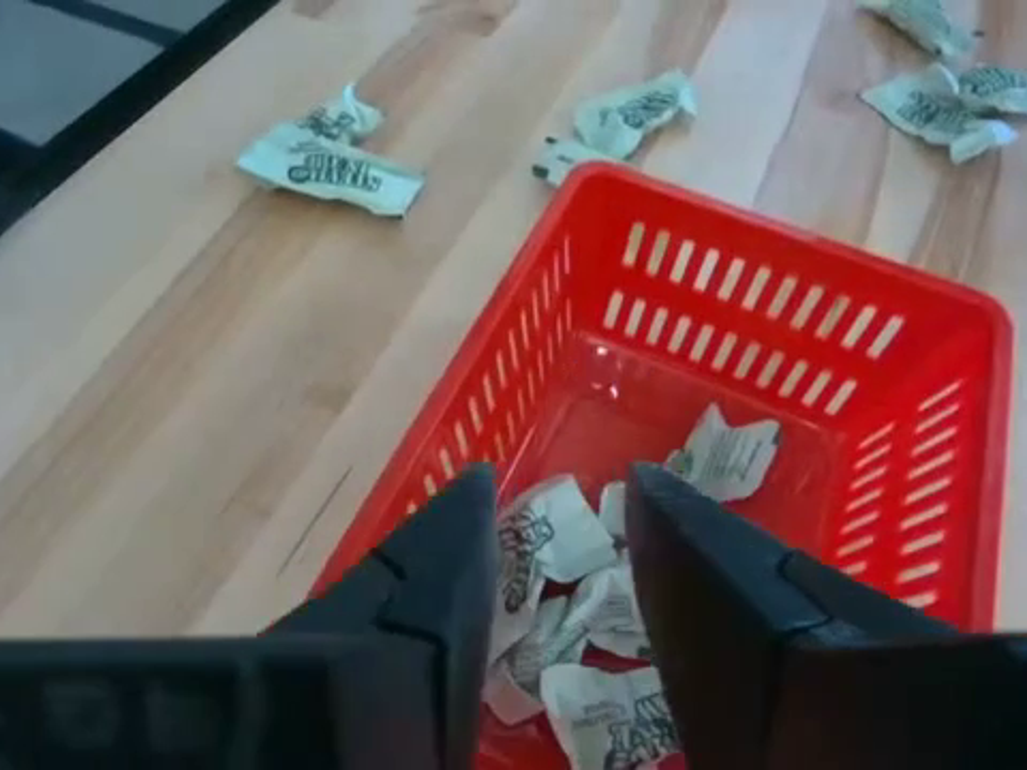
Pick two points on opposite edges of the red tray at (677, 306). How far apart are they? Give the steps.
Physical size ≈ 12.2 cm
Edges: (444, 375), (1006, 411)
Size in pixels = √((1006 - 444)² + (411 - 375)²) = 563 px
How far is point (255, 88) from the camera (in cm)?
28.3
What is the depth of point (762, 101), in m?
0.297
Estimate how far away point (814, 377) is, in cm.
20.0
